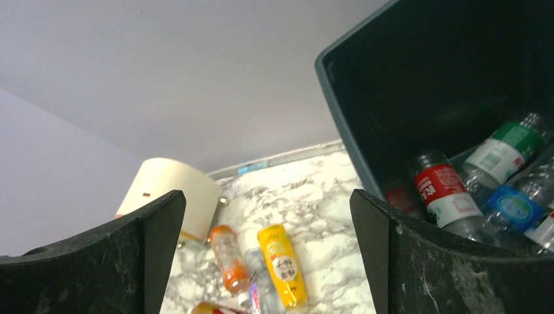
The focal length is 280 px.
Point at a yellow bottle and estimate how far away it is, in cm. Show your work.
Position in the image: (281, 261)
Edges: (270, 272), (297, 262)
Span in the image = sqrt((297 - 270)^2 + (272 - 262)^2) = 29 px
Physical span ≈ 6.1 cm
Depth = focal length * physical span / span in the image = 280 * 6.1 / 29 = 58.9 cm
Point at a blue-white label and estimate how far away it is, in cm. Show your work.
Position in the image: (508, 201)
Edges: (508, 219), (523, 194)
Span in the image = sqrt((523 - 508)^2 + (219 - 194)^2) = 29 px
Physical span ≈ 4.2 cm
Depth = focal length * physical span / span in the image = 280 * 4.2 / 29 = 40.6 cm
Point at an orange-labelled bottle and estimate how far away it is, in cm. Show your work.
Position in the image: (229, 258)
Edges: (220, 270), (244, 262)
Span in the image = sqrt((244 - 220)^2 + (270 - 262)^2) = 25 px
Physical span ≈ 5.8 cm
Depth = focal length * physical span / span in the image = 280 * 5.8 / 25 = 65.0 cm
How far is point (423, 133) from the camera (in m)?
0.478
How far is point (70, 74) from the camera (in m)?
0.674
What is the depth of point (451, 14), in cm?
34.3
